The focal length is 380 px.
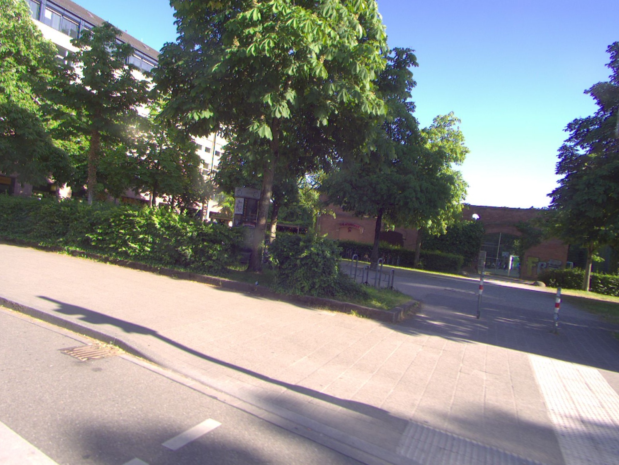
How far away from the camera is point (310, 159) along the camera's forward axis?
14.0 m

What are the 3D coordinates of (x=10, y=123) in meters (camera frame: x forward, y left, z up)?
(16.38, 13.02, 4.54)

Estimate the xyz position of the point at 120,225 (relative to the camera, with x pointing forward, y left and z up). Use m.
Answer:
(11.08, 5.56, 0.20)

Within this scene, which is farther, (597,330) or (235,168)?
(235,168)

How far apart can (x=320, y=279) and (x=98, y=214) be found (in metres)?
7.65

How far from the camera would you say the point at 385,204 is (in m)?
19.1

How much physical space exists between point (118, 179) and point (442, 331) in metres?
26.1

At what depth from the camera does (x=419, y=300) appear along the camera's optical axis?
986cm

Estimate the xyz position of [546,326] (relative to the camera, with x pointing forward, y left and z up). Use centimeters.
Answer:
(866, -530, -202)

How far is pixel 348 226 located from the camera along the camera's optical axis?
42.3 m

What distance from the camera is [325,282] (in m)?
8.31

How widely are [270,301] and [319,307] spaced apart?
104 centimetres

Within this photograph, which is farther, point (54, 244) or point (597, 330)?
point (54, 244)

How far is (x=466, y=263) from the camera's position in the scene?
36.9 metres

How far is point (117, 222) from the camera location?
10941 mm

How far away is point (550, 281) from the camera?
27549mm

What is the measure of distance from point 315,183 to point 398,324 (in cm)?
2687

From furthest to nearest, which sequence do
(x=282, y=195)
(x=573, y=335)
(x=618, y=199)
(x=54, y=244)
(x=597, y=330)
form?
(x=282, y=195), (x=618, y=199), (x=54, y=244), (x=597, y=330), (x=573, y=335)

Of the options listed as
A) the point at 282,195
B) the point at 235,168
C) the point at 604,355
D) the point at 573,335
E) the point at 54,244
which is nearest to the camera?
the point at 604,355

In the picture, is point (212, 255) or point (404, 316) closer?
point (404, 316)

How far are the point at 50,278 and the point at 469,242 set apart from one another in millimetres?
35713

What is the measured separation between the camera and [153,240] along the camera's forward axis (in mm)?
10328

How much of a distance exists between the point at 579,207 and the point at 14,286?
61.2 ft
